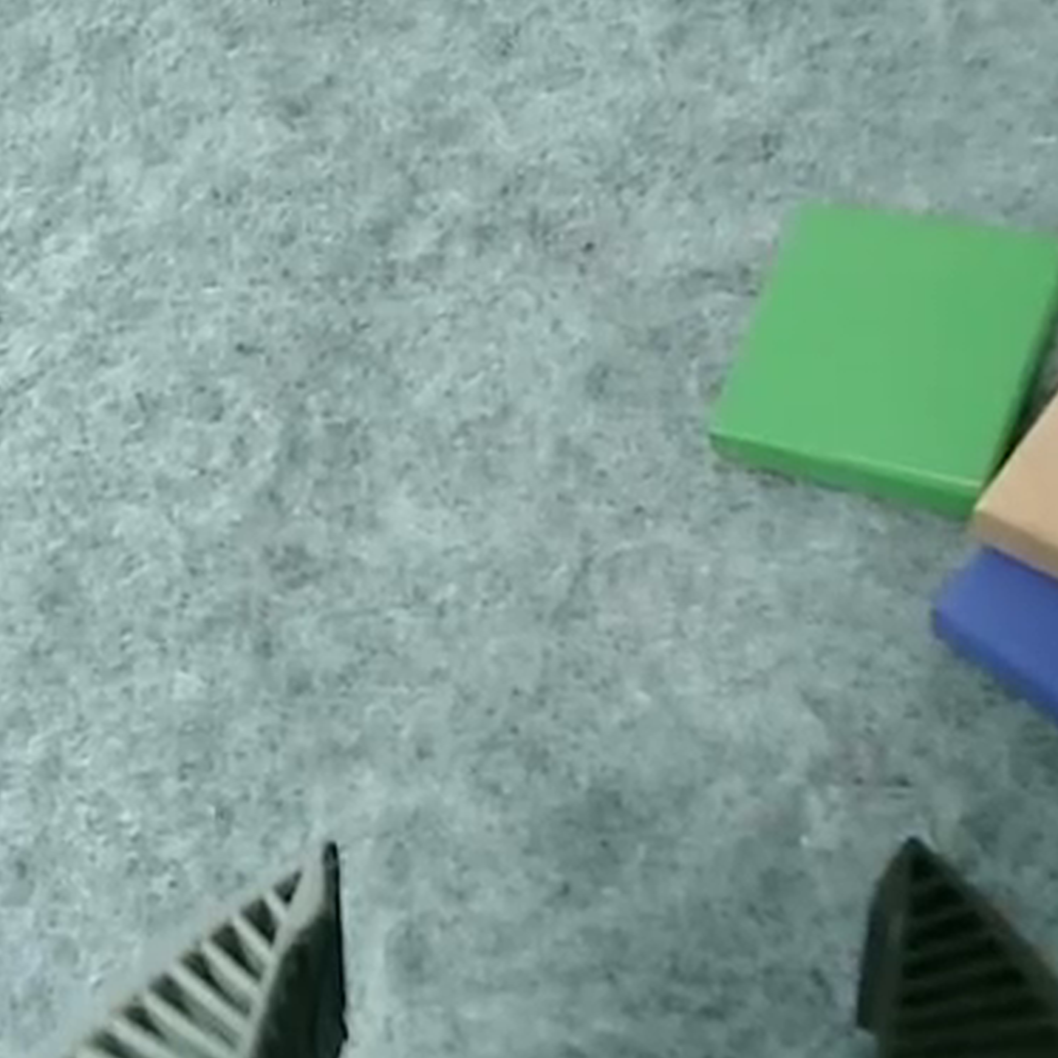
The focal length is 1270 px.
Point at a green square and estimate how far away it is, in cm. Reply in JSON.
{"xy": [898, 335], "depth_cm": 16.3}
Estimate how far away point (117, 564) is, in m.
0.20
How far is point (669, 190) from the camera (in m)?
0.19
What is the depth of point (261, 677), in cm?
18.2
